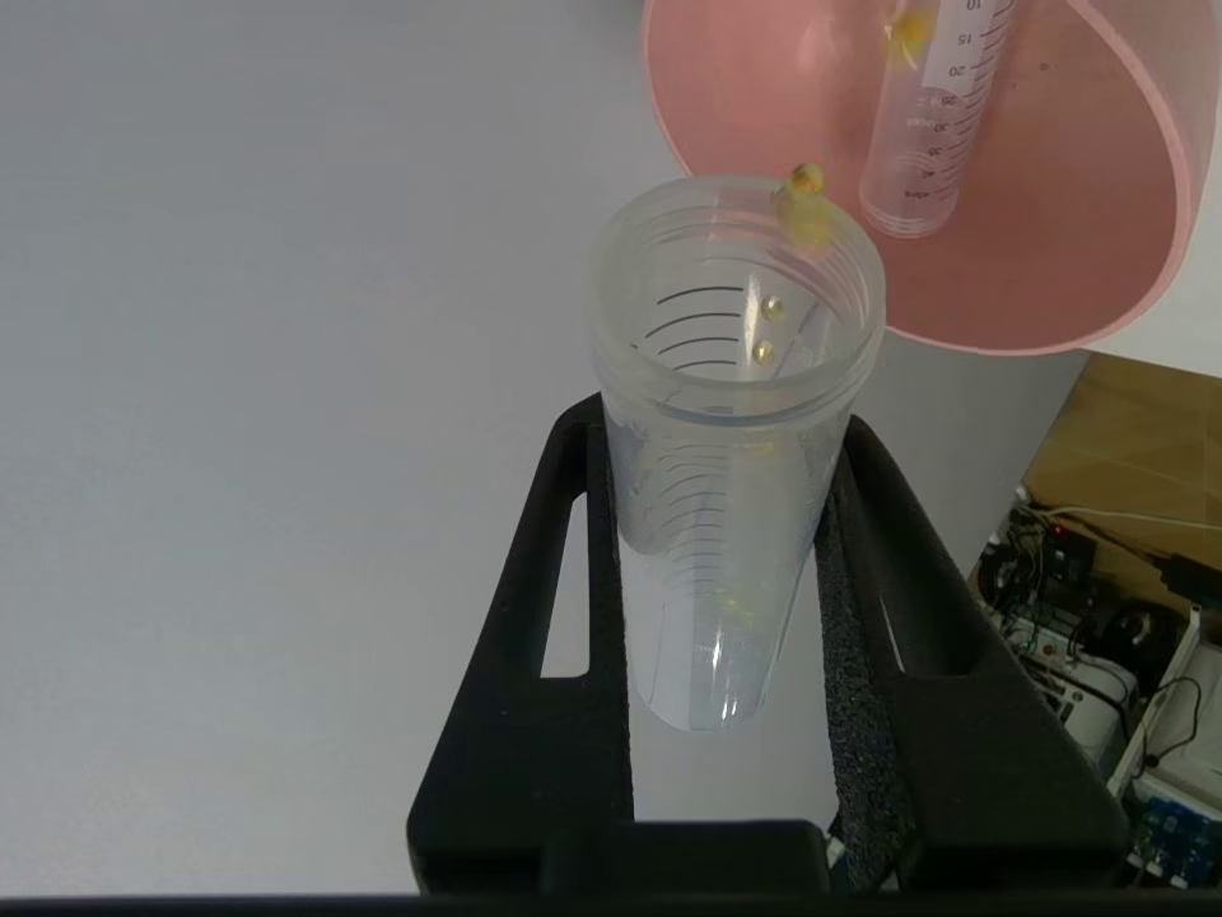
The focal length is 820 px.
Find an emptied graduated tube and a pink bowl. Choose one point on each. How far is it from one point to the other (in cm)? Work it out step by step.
Emptied graduated tube: at (909, 195), depth: about 25.4 cm
Pink bowl: at (1050, 259), depth: about 24.3 cm
Offset across the image: about 4.5 cm
Depth offset = 25.4 - 24.3 = 1.1 cm
Distance = sqrt(offset across the image^2 + depth offset^2) = sqrt(4.5^2 + 1.1^2) = 4.6 cm
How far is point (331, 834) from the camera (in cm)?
33.2
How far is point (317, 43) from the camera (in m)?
0.241
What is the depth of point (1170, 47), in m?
0.154
